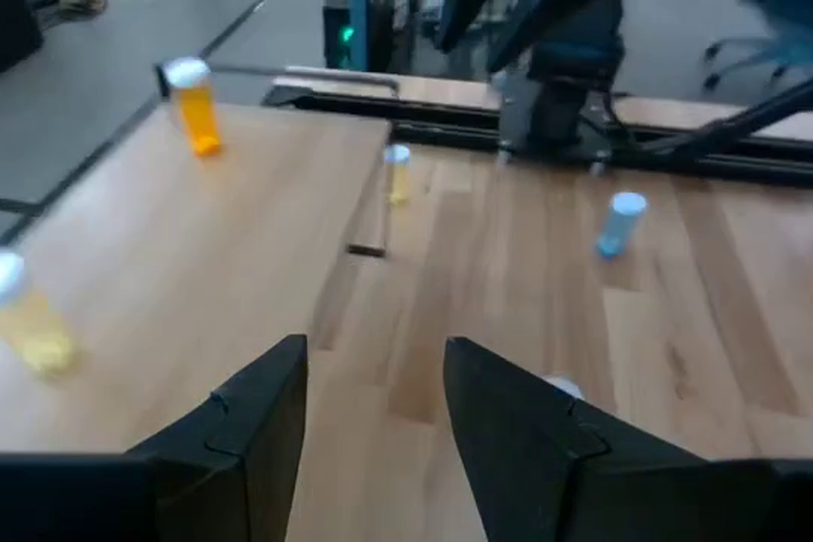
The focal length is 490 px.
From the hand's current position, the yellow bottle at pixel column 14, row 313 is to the left.
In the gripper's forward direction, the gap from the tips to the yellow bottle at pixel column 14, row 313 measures 4 in.
